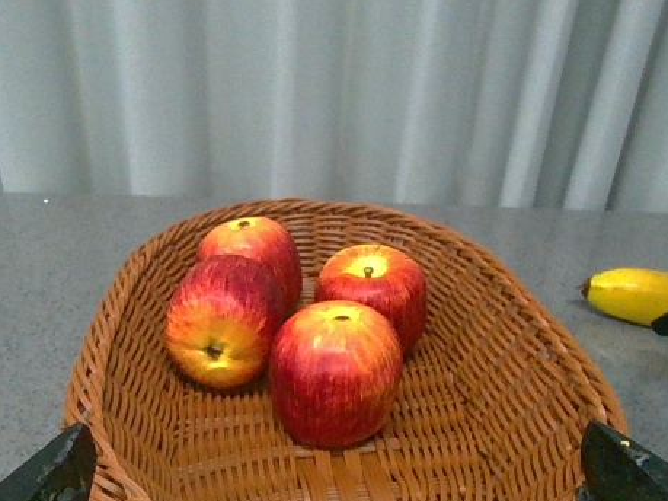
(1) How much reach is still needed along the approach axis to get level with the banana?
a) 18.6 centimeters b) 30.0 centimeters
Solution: b
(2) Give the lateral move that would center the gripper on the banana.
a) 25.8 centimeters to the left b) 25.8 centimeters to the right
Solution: b
